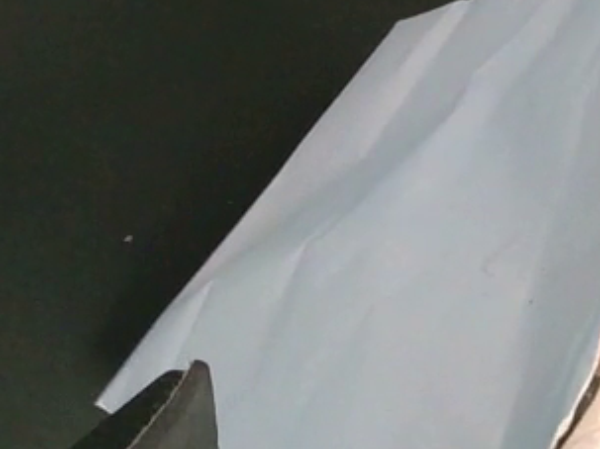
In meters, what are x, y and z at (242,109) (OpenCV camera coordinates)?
(-0.027, -0.056, 0.375)

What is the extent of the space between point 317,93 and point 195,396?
30.5 centimetres

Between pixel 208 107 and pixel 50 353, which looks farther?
pixel 208 107

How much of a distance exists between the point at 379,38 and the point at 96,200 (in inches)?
6.31

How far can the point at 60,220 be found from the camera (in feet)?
1.15

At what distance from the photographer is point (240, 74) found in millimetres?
378

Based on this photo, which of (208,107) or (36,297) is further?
(208,107)

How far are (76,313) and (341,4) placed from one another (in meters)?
0.20

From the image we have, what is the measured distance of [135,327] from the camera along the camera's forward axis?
347 mm

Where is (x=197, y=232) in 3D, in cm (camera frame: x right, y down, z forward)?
(-4.6, 0.3, 35.9)

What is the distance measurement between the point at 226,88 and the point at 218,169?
0.134 ft

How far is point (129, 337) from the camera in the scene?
1.135 ft

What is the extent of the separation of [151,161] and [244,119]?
0.156 ft

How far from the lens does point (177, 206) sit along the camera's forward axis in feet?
1.18

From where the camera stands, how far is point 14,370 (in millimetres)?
337

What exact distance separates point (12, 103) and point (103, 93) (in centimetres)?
3.9

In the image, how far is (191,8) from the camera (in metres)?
0.38

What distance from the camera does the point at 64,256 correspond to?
349 mm

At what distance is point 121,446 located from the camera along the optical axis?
74mm

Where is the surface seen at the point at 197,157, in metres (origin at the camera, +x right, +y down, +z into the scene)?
(-0.047, -0.032, 0.367)
